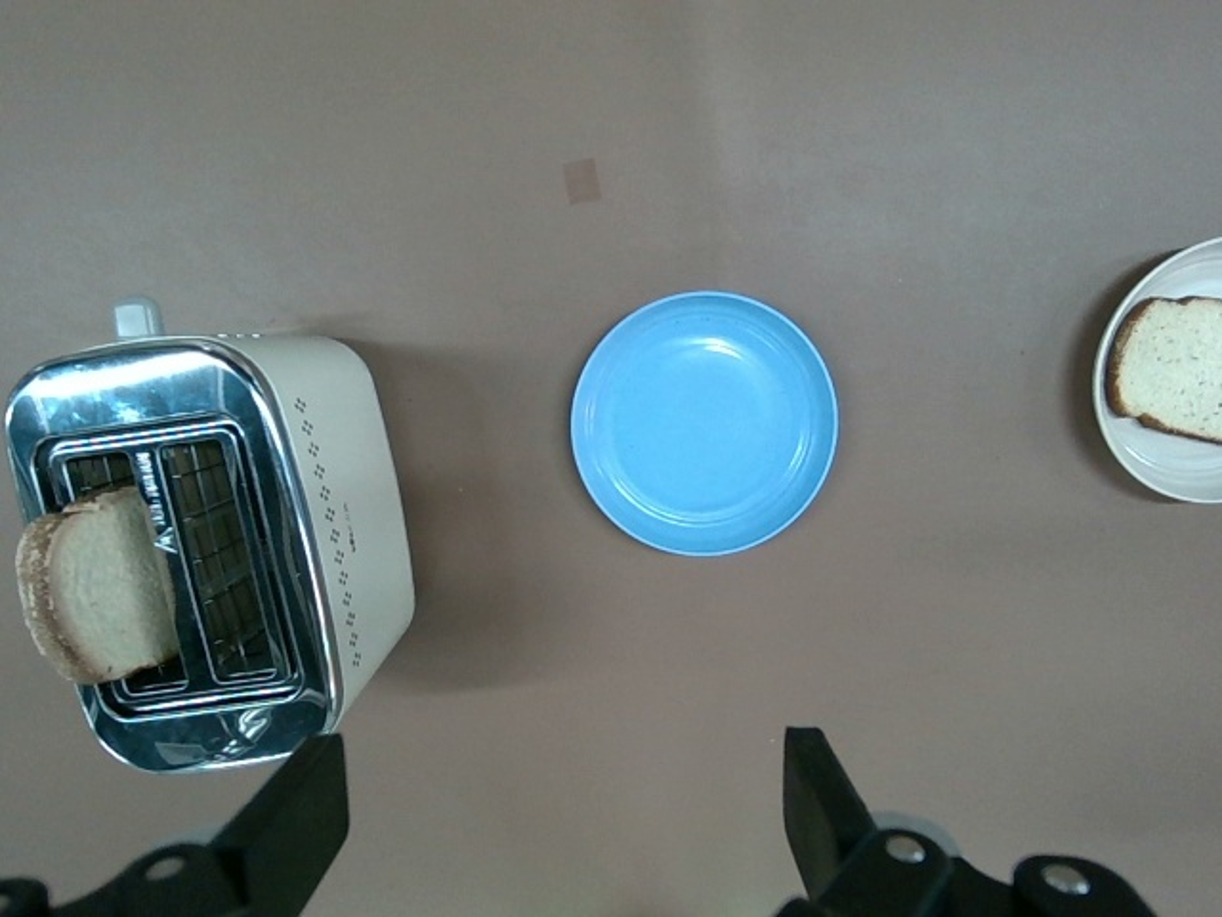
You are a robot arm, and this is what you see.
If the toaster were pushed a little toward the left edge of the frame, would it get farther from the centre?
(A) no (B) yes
(B)
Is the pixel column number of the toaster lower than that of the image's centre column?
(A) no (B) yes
(B)
